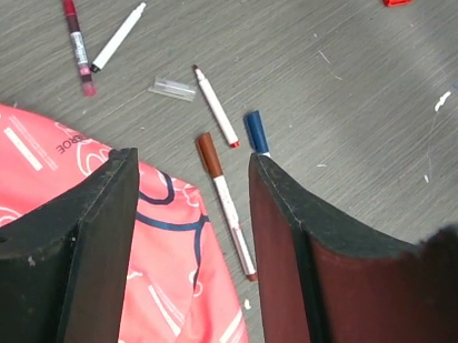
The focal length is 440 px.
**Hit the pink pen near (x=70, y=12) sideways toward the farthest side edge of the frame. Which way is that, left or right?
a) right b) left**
a

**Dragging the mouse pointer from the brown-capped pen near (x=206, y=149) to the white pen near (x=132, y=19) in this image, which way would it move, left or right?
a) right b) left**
b

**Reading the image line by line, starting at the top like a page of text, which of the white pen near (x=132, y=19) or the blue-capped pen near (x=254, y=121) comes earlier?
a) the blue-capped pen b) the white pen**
b

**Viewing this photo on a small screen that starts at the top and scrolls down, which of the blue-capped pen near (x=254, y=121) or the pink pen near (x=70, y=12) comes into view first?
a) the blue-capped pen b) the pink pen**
b

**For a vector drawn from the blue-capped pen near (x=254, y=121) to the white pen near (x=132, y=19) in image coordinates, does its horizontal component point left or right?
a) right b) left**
b

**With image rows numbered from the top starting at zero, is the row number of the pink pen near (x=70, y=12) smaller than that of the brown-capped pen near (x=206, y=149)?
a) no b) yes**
b

